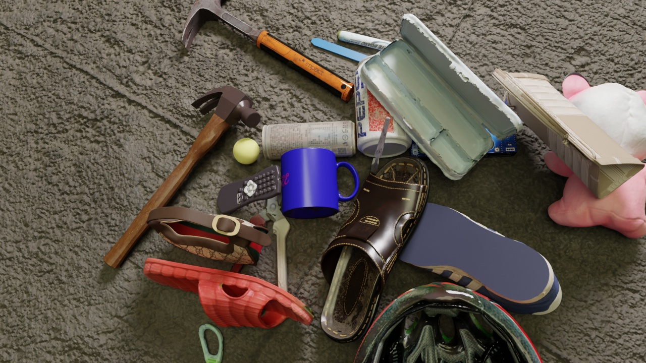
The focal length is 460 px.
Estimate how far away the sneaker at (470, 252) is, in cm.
61.6
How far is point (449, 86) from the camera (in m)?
0.541
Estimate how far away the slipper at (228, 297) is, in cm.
61.9
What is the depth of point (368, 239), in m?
0.576
